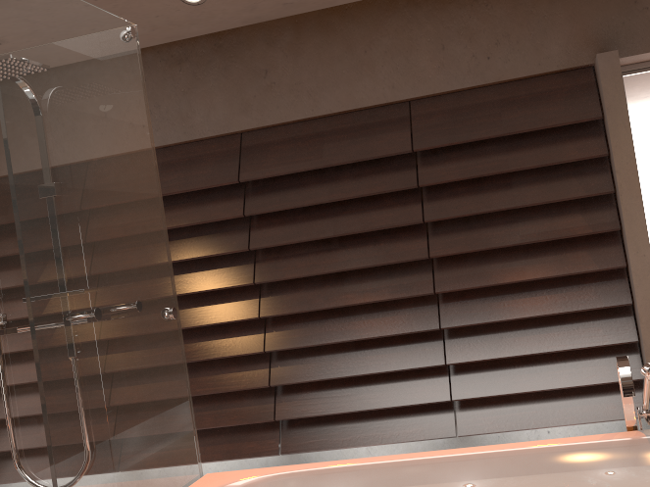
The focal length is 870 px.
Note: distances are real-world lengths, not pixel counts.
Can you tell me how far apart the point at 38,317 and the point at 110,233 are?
0.51 metres

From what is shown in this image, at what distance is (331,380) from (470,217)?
118 centimetres

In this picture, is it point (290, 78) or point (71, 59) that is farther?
point (290, 78)

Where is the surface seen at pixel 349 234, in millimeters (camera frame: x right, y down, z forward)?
(133, -48, 4670)

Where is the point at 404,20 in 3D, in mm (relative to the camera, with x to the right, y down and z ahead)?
(426, -1197, 4621)

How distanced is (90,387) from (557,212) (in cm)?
267

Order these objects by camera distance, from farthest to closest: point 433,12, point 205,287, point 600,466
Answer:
point 205,287
point 433,12
point 600,466

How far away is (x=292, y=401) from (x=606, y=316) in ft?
5.71

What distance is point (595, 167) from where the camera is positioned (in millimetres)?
4375

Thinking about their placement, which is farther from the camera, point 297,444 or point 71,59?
point 297,444

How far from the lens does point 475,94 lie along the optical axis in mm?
4593

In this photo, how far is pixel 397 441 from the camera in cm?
461

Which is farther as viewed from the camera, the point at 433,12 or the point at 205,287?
the point at 205,287

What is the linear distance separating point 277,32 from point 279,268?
4.29 ft

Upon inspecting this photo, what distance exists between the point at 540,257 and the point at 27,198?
9.10ft

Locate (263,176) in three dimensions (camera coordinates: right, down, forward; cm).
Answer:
(-34, -37, 478)

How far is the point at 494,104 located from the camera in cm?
453

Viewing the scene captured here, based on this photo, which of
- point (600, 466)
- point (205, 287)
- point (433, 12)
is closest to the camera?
point (600, 466)

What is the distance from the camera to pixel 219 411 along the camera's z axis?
4.92 metres

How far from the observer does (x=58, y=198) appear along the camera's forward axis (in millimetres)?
2620

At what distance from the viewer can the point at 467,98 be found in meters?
4.60

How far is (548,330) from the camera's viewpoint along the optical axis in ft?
14.6

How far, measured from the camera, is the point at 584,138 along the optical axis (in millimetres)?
4366
